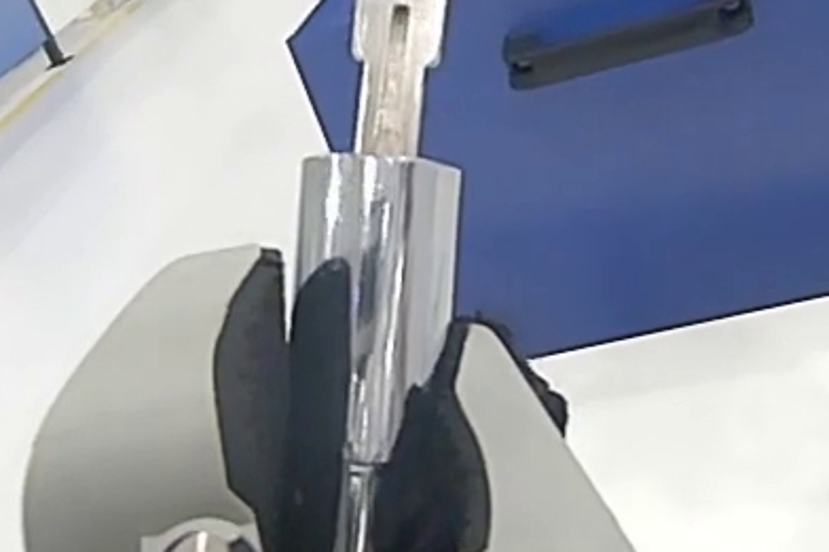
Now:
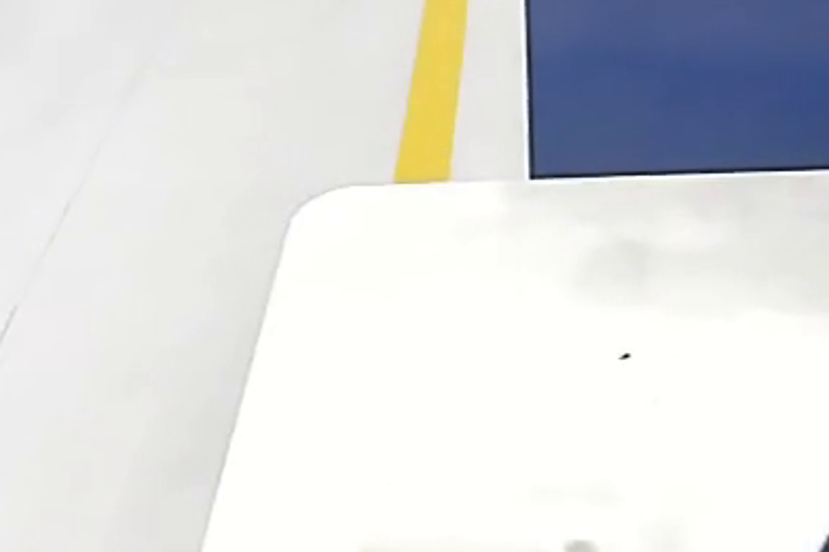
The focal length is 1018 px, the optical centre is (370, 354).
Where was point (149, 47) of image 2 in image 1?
hidden
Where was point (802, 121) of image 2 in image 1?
[697, 265]
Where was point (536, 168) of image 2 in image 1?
hidden
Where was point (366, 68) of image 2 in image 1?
hidden
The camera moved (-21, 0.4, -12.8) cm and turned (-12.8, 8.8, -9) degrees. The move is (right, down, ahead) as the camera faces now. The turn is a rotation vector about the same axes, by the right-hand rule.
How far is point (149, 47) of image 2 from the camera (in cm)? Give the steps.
In image 1: hidden, so can't triangulate
Depth by eye ≈ 228.5 cm
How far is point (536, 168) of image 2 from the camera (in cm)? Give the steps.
In image 1: hidden, so can't triangulate
Depth by eye ≈ 87.1 cm
